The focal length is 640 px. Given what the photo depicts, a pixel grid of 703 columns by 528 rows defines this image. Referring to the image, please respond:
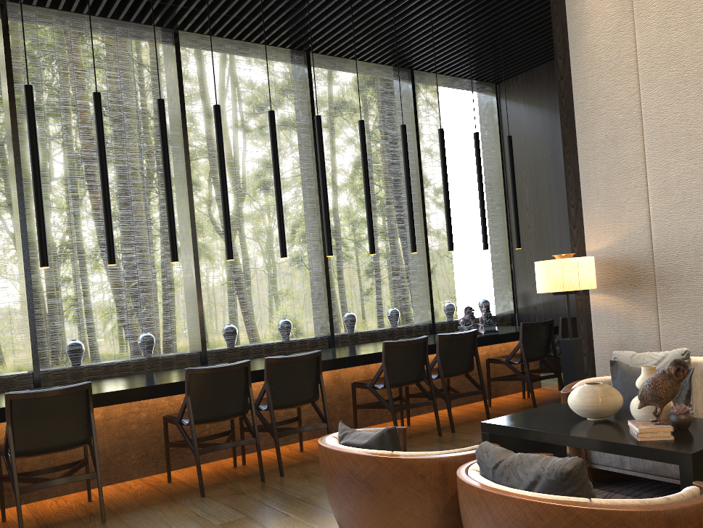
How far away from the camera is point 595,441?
8.53 feet

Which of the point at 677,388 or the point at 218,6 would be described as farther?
the point at 218,6

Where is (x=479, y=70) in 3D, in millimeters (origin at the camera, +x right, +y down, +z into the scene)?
(1642, -2469, 8398)

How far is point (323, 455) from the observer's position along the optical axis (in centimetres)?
255

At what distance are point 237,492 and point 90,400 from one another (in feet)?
3.58

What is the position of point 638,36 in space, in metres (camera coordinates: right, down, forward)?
(1.77, -1.40, 4.08)

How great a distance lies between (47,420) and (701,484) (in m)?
3.31

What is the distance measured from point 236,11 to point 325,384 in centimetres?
354

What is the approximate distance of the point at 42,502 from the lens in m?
4.21

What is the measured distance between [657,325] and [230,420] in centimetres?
302

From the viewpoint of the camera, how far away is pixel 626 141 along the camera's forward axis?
4.16 meters

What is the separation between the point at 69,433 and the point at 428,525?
94.5 inches

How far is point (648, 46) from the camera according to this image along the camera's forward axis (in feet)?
13.2

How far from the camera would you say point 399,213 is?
788 centimetres

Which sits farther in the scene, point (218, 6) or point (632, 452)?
point (218, 6)

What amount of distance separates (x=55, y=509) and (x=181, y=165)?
3.47m

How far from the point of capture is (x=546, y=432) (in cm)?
280

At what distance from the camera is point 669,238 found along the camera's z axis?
3.94 meters

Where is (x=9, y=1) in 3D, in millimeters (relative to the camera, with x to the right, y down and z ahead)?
(-2894, -2213, 5571)

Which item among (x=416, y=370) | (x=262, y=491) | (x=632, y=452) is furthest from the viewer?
(x=416, y=370)

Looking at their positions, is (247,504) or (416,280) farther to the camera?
(416,280)

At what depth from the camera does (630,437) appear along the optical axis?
8.46ft

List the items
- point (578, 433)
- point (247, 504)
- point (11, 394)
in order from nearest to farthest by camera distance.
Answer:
point (578, 433) < point (11, 394) < point (247, 504)
